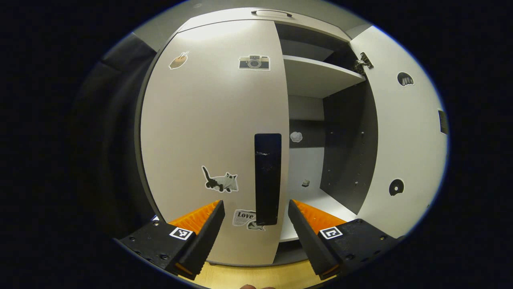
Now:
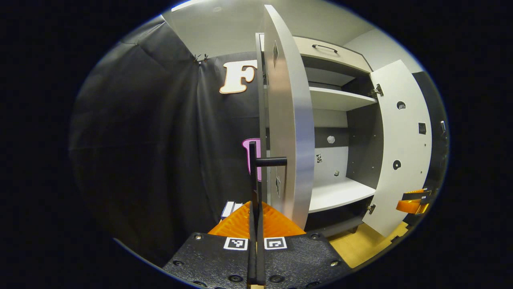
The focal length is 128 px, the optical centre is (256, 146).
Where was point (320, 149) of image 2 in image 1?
hidden
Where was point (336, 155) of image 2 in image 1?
[306, 159]
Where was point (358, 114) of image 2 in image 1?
[337, 101]
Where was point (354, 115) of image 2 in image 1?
[331, 103]
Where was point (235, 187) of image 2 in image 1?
hidden
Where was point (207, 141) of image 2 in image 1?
hidden
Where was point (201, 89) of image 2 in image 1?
hidden
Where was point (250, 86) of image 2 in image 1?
hidden
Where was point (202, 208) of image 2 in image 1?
hidden
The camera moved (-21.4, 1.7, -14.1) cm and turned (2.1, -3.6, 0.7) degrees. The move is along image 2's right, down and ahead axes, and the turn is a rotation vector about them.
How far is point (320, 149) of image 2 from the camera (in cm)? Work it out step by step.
Match in image 1: hidden, so can't triangulate
Depth by eye ≈ 60.5 cm
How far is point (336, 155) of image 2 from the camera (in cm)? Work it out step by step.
Match in image 1: (306, 159)
Lens distortion: too large to triangulate
Depth by eye ≈ 60.0 cm
